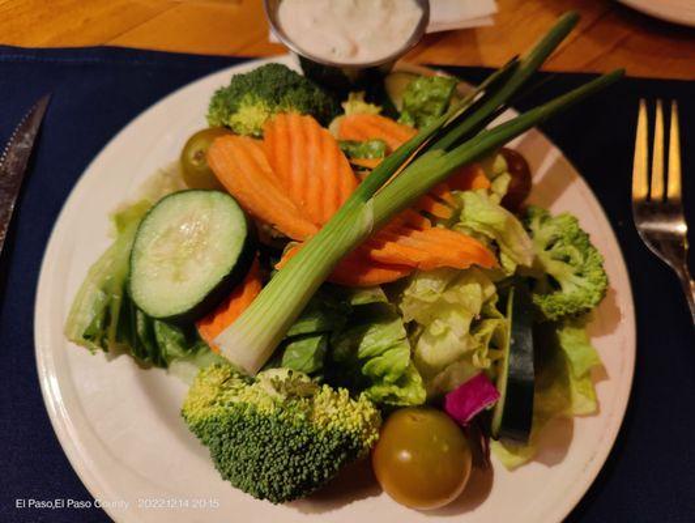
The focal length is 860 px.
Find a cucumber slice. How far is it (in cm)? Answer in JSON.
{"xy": [516, 373], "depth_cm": 28.3}
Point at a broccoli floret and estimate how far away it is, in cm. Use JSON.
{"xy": [278, 429], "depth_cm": 26.8}
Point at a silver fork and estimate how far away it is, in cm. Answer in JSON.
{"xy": [661, 196], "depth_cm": 34.8}
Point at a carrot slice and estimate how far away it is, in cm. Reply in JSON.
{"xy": [357, 268], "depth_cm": 28.9}
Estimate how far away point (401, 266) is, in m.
0.290
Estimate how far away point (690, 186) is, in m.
0.357
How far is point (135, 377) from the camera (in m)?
0.300
